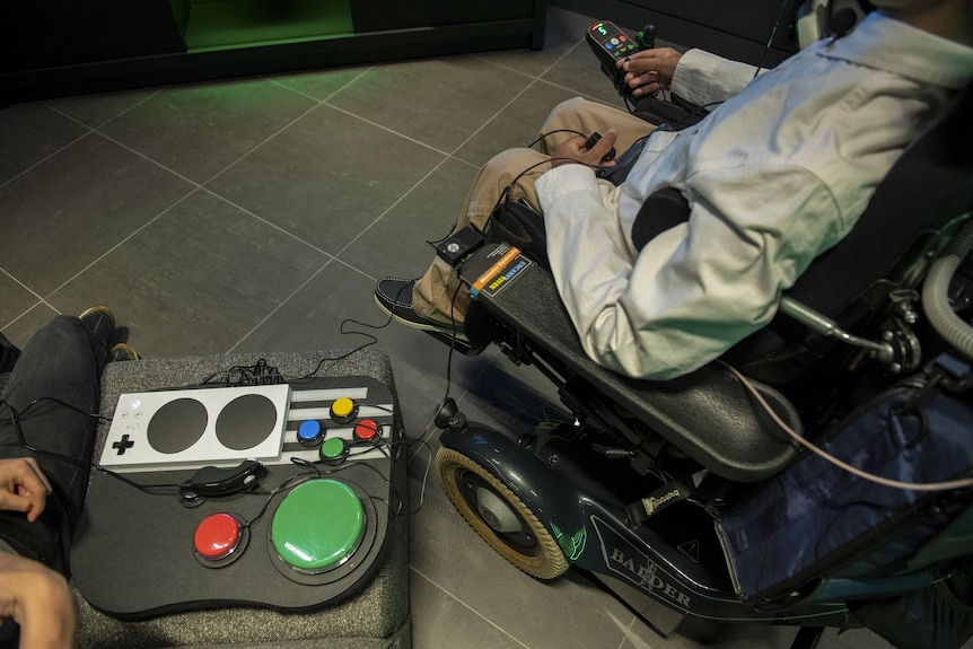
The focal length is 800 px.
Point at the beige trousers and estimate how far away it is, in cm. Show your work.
Pixel: (500, 176)
Opposite edges: (412, 305), (599, 104)
Apparent size = √((599 − 412)² + (305 − 104)²) = 275 px
Actual size ≈ 51.4 cm
Distance from the camera = focal length × actual size ÷ apparent size = 800 × 51.4 ÷ 275 = 149.5 cm
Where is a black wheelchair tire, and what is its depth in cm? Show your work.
Pixel: (507, 545)
Opposite edges: (437, 453), (559, 576)
Apparent size = √((559 − 437)² + (576 − 453)²) = 173 px
Actual size ≈ 32.3 cm
Distance from the camera = focal length × actual size ÷ apparent size = 800 × 32.3 ÷ 173 = 149.4 cm
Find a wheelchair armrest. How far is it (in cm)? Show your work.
Pixel: (658, 405)
Opposite edges: (464, 277), (789, 462)
Apparent size = √((789 − 464)² + (462 − 277)²) = 374 px
Actual size ≈ 51.8 cm
Distance from the camera = focal length × actual size ÷ apparent size = 800 × 51.8 ÷ 374 = 110.8 cm
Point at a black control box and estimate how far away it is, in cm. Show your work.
Pixel: (611, 47)
Opposite edges: (601, 20), (620, 90)
Apparent size = √((620 − 601)² + (90 − 20)²) = 73 px
Actual size ≈ 15.9 cm
Distance from the camera = focal length × actual size ÷ apparent size = 800 × 15.9 ÷ 73 = 174.2 cm
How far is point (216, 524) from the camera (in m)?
1.307
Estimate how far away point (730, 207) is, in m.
1.006
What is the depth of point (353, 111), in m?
2.454
